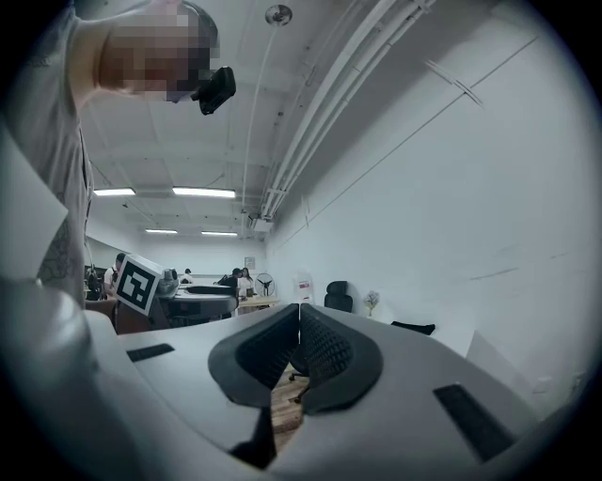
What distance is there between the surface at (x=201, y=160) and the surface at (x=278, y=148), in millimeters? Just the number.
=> 1648
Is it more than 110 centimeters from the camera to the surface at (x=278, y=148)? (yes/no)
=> yes
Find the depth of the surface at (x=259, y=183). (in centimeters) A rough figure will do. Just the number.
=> 339
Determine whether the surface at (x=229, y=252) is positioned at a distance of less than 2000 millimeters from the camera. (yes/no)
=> no
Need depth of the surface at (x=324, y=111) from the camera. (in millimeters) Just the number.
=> 1162
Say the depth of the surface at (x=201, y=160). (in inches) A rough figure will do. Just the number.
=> 94
